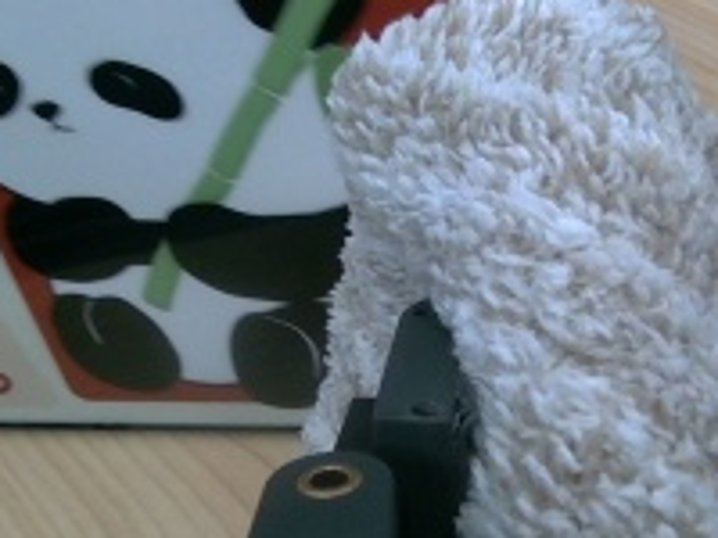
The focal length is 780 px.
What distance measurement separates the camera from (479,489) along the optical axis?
3.01 inches

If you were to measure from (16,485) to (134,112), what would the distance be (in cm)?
16.0

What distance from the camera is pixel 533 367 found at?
0.08m

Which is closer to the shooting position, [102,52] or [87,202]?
[102,52]

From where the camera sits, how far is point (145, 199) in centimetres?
21.7

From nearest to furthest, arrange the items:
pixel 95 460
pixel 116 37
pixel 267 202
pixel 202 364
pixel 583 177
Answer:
pixel 583 177 < pixel 116 37 < pixel 267 202 < pixel 202 364 < pixel 95 460

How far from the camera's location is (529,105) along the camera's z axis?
3.61 inches

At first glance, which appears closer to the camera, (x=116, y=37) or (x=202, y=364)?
(x=116, y=37)

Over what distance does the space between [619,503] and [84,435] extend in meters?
0.26

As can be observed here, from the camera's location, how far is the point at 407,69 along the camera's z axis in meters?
0.10

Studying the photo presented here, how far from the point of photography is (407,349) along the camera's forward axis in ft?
0.29

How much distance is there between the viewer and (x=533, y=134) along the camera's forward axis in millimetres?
90

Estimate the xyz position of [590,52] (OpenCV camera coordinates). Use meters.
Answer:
(0.028, -0.027, 0.094)

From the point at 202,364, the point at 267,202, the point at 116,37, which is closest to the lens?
the point at 116,37

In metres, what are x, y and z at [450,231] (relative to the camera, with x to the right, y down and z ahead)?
(0.011, -0.004, 0.090)

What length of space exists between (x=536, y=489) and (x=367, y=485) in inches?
0.65

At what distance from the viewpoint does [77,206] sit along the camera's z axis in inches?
8.84

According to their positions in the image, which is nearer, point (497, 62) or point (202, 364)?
point (497, 62)

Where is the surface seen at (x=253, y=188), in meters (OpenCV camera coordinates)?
(-0.025, -0.020, 0.207)

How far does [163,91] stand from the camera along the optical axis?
19.5 cm

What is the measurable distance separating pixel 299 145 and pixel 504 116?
10.8 centimetres

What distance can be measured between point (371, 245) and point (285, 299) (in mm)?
124
